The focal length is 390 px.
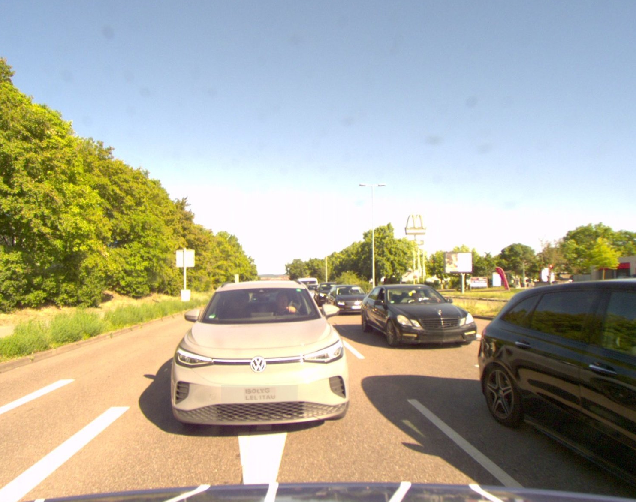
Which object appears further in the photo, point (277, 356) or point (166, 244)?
point (166, 244)

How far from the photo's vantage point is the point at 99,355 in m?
9.31

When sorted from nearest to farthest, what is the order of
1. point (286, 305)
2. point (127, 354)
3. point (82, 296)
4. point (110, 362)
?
point (286, 305) < point (110, 362) < point (127, 354) < point (82, 296)

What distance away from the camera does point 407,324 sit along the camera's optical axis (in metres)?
8.82

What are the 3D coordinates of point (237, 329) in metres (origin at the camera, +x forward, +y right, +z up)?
(4.52, -0.99, -0.94)

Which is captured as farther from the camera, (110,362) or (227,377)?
(110,362)

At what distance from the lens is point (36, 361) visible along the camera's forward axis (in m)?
7.97

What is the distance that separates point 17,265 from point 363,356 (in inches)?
536

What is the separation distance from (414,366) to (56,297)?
17707mm

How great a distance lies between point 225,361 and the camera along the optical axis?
11.9 ft

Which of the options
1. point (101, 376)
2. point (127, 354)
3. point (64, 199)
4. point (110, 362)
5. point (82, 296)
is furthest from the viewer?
point (82, 296)

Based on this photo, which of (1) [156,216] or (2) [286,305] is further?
(1) [156,216]

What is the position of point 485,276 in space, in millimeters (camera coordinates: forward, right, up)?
(66414, 26189, -4386)

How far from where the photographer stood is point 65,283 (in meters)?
17.9

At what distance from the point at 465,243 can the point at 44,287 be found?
224 feet

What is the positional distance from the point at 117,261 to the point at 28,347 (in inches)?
579

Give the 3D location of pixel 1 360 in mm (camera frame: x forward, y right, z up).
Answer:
(7127, -6518, -2219)

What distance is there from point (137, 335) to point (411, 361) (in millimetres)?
9844

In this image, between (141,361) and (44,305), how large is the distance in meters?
12.6

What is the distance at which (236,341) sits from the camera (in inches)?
168

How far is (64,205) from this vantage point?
632 inches

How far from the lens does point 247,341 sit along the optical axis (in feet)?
14.0

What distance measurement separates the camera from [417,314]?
9185 mm
